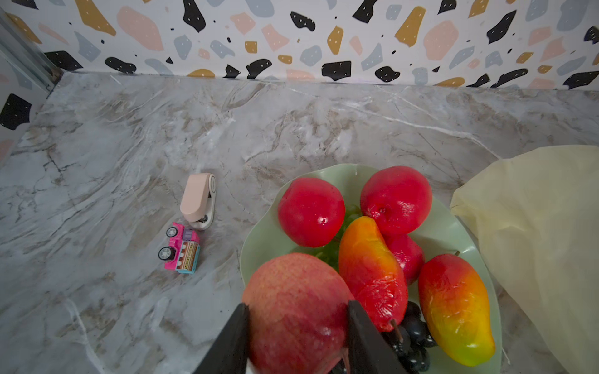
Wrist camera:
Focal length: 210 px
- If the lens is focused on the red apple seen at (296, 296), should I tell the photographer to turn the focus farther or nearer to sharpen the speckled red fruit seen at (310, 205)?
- Farther
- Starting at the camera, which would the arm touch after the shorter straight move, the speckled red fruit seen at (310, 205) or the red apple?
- The red apple
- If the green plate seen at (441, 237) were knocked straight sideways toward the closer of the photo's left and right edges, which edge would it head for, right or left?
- Right
